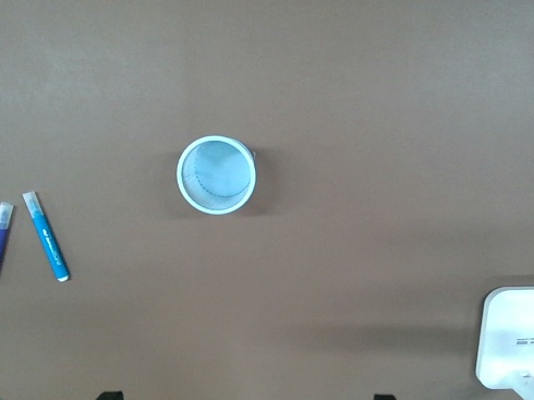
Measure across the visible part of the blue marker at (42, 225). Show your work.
True size: about 13.3 cm
Endpoints: (28, 191), (65, 280)
Size in the image = sqrt((65 - 28)^2 + (280 - 191)^2) = 96 px
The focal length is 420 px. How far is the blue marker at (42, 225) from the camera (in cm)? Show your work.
Depth = focal length * true size / size in the image = 420 * 13.3 / 96 = 58.2 cm
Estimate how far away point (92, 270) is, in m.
0.613
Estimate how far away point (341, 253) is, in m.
0.611
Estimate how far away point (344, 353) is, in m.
0.655
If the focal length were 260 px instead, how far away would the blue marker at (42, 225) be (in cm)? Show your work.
Depth = focal length * true size / size in the image = 260 * 13.3 / 96 = 36.0 cm
